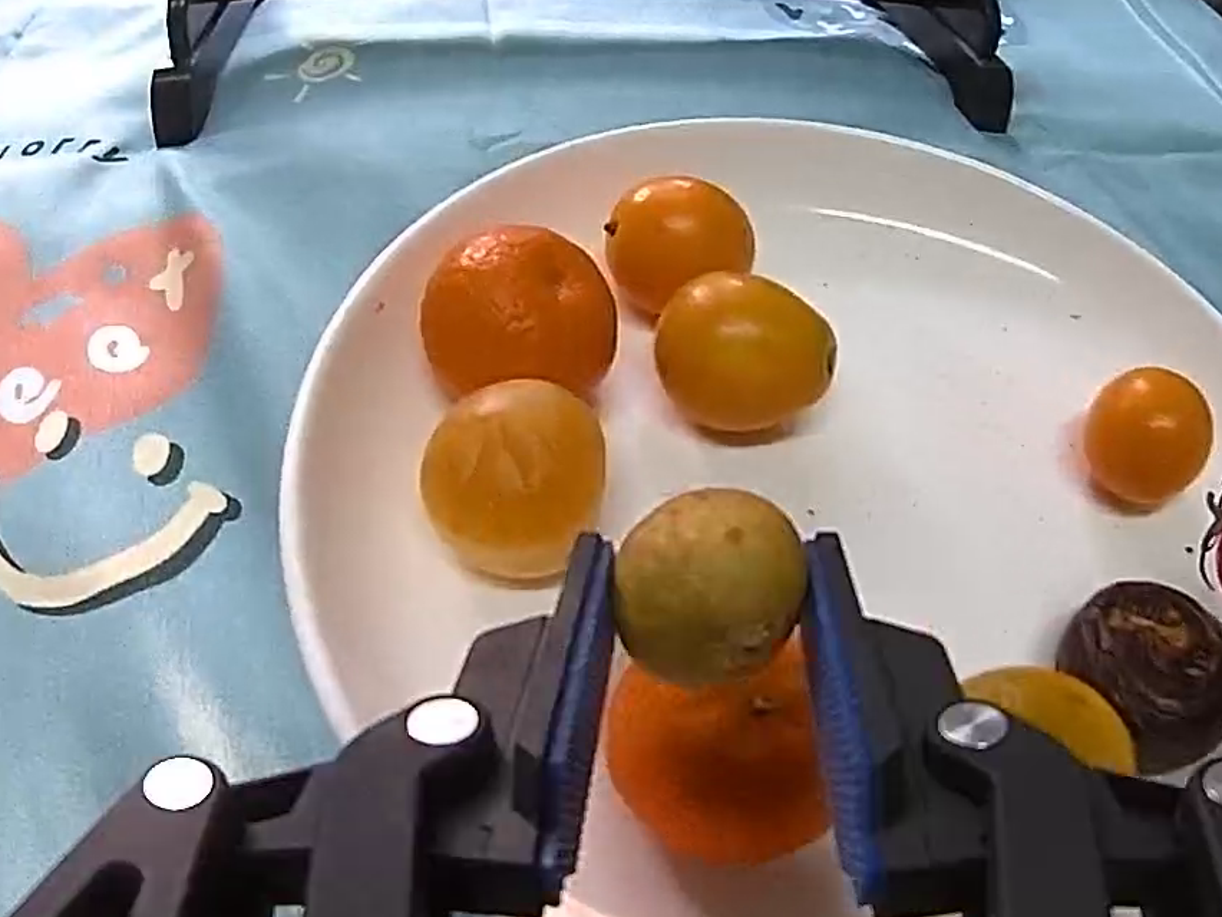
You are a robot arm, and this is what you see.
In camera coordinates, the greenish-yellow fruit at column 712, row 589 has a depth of 10.7 centimetres.
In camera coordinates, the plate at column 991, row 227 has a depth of 27.3 centimetres.
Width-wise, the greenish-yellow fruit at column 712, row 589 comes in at 2.5 centimetres.
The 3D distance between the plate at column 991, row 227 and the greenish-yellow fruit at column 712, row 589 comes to 20.1 centimetres.
